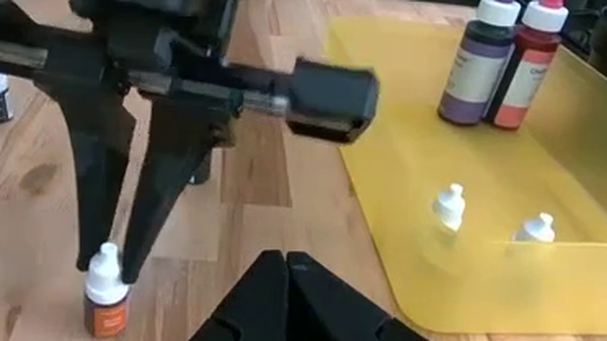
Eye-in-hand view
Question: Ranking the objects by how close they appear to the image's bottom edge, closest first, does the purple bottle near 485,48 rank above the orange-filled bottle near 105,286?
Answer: no

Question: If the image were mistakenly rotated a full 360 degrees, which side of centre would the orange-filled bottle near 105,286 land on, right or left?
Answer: left

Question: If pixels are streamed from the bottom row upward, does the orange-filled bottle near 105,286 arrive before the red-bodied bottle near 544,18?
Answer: yes

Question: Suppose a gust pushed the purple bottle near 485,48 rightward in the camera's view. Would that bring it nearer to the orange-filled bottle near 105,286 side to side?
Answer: no

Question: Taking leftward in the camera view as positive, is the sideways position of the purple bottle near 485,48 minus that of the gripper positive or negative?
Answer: negative

